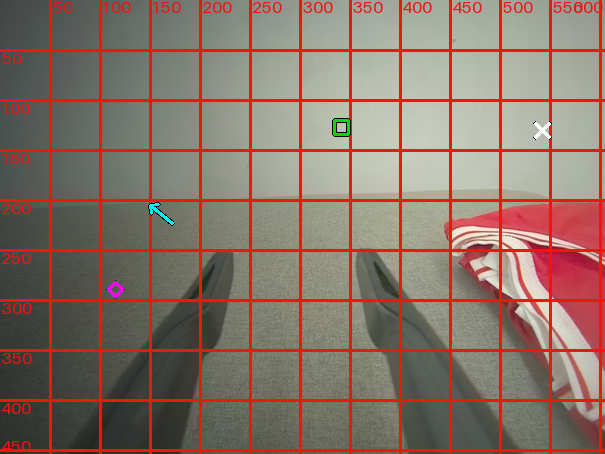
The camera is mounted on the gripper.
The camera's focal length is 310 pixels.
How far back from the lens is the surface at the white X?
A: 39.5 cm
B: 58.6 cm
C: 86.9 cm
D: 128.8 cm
B
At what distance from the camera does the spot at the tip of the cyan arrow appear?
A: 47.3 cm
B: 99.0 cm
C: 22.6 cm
A
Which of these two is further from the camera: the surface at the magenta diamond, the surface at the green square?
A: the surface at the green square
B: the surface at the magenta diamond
A
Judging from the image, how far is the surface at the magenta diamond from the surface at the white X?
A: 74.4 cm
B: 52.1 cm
A
